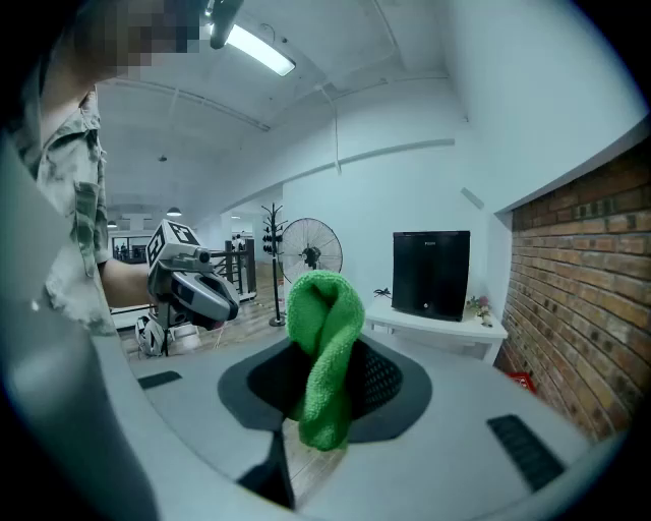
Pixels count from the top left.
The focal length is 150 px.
**Question:** So how far away from us is the black mini fridge located at column 431, row 273 in this picture? Measure in meters.
**Answer:** Depth: 0.74 meters.

**Question:** So how far away from us is the white bench located at column 439, row 327 in this picture? Measure in meters.
**Answer:** Depth: 0.65 meters.

**Question:** So how far away from us is the point at column 258, row 306 in this picture? Measure in meters.
**Answer:** Depth: 2.69 meters.

**Question:** So how far away from us is the point at column 442, row 206 in this picture? Measure in meters.
**Answer:** Depth: 1.14 meters.

**Question:** So how far away from us is the point at column 358, row 304 in this picture? Measure in meters.
**Answer:** Depth: 0.08 meters.

**Question:** So how far away from us is the point at column 357, row 282 in this picture? Measure in meters.
**Answer:** Depth: 1.66 meters.

